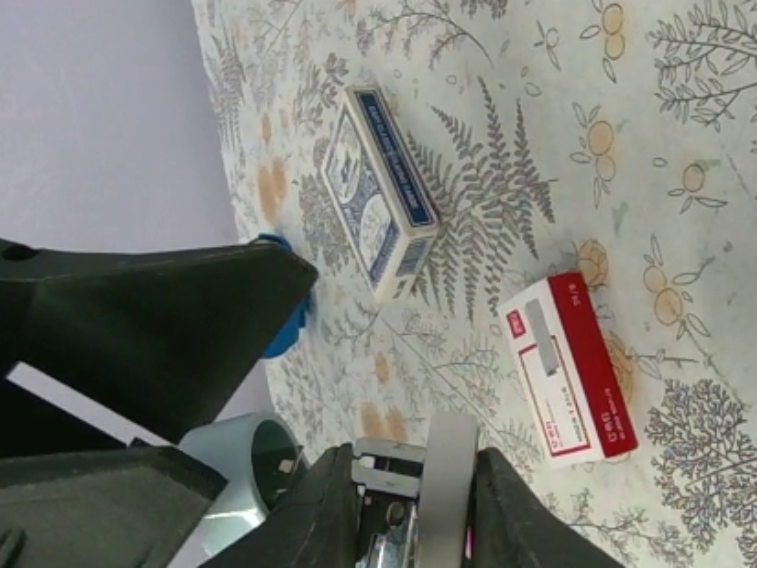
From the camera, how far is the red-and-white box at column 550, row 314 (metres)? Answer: It's 0.285 m away.
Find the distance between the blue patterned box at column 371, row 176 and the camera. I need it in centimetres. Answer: Close to 38.9 cm.
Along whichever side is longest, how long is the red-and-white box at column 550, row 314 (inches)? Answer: Roughly 2.6 in at its longest.
